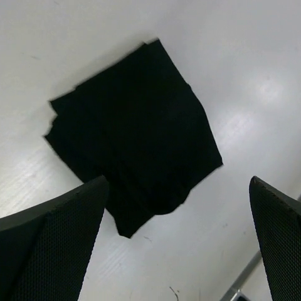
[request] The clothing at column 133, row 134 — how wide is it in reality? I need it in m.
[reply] 0.175m
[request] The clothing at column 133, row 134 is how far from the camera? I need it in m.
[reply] 0.295m
